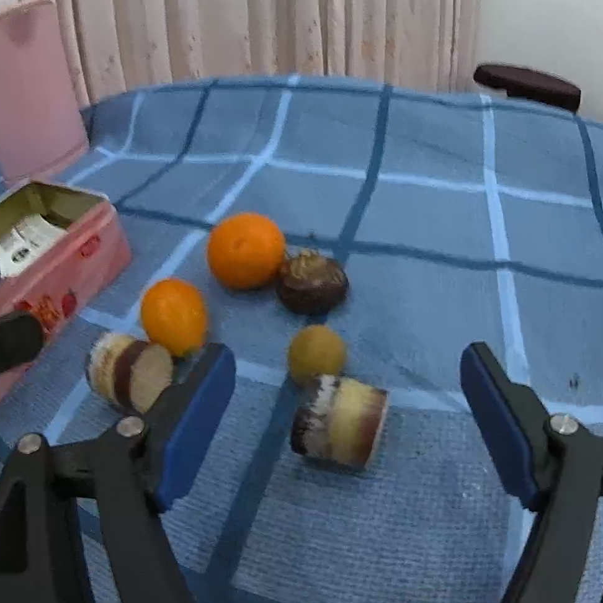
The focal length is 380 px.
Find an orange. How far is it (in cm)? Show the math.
Position in the image: (245, 250)
Edges: (206, 251), (285, 251)
Size in the image = 285 - 206 = 79 px
Real size ≈ 4.5 cm
Depth = focal length × real size / size in the image = 380 × 4.5 / 79 = 21.6 cm
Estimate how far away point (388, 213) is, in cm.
28.0
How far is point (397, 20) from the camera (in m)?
1.642
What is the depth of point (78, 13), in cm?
69.3
